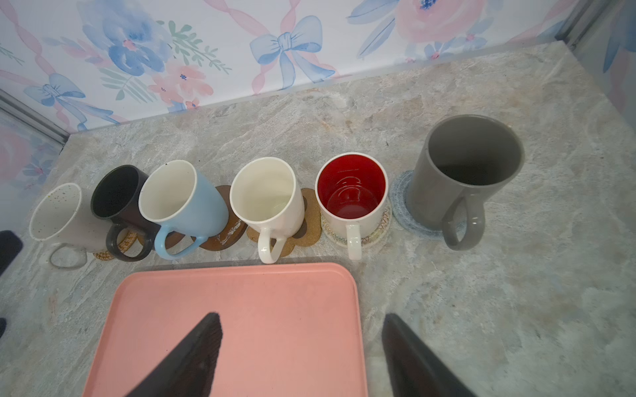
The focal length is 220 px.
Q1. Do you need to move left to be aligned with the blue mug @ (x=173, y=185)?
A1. Yes

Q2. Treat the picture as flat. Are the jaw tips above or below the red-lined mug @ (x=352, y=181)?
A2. Below

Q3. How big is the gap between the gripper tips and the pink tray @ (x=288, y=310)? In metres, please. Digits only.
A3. 0.229

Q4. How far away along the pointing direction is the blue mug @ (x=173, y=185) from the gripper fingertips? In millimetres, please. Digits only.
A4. 240

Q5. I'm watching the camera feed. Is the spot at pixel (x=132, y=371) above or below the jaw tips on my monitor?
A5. Below

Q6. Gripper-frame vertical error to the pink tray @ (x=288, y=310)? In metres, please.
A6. 0.175 down

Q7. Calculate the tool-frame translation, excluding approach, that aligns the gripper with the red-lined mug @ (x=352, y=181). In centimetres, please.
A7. 6.5 to the right; 3.1 down

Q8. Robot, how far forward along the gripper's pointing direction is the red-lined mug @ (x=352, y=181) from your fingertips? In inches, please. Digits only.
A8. 9.0

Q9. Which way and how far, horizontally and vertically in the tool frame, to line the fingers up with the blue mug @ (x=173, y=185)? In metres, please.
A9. 0.195 to the left; 0.043 down

